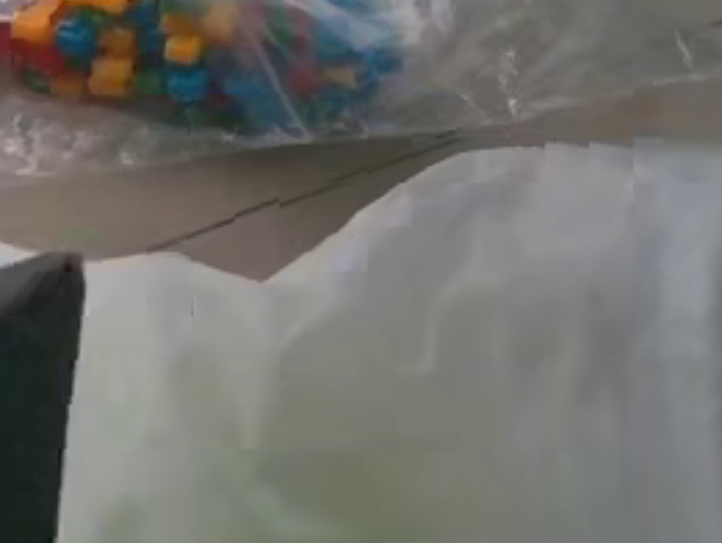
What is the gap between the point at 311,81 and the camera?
0.32 m

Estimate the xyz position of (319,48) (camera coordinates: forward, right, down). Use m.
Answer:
(0.317, -0.012, -0.065)

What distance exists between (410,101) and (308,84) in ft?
0.12

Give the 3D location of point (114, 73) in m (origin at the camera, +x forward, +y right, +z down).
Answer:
(0.287, -0.066, -0.053)

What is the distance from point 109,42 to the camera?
0.932 ft

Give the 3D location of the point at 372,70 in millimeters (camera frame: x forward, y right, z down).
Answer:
(332, 3, -61)

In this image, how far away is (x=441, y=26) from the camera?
36.1 centimetres

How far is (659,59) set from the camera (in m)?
0.41

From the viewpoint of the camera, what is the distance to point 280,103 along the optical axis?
1.039ft

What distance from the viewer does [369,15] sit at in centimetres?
33.0

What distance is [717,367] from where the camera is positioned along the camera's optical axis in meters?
0.11

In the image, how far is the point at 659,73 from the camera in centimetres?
40.0

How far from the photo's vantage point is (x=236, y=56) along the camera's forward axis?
1.002 feet
